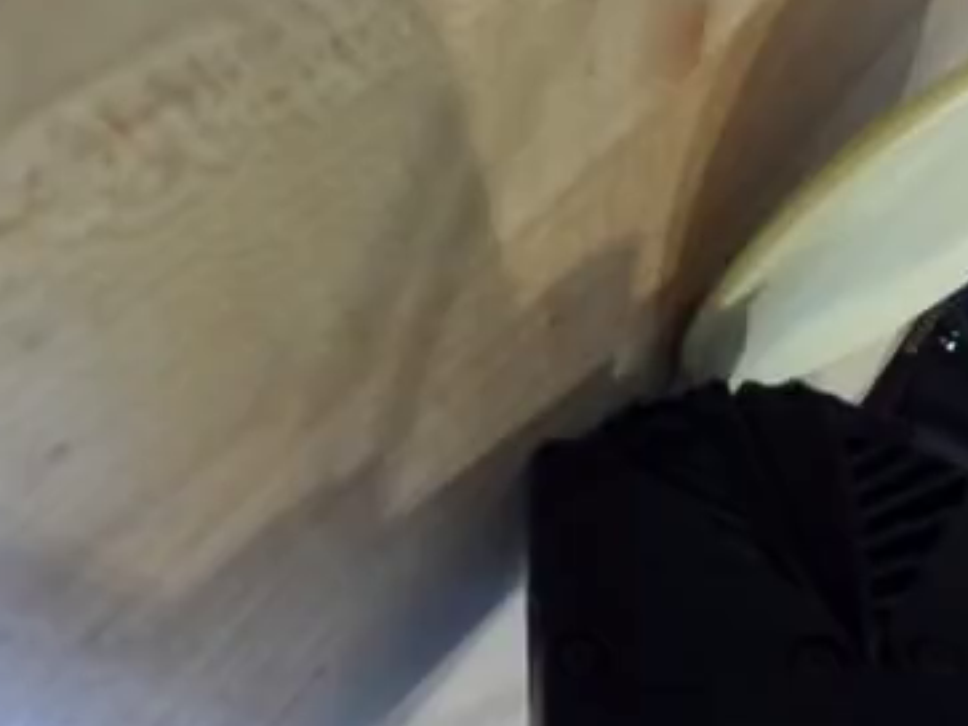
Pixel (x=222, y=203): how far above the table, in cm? 0 centimetres.
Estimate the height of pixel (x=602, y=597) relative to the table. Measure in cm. 3 centimetres.
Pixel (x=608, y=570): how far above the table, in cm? 3 centimetres.
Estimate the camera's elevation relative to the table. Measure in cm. 6 centimetres.
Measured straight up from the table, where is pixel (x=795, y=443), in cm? 3 centimetres.
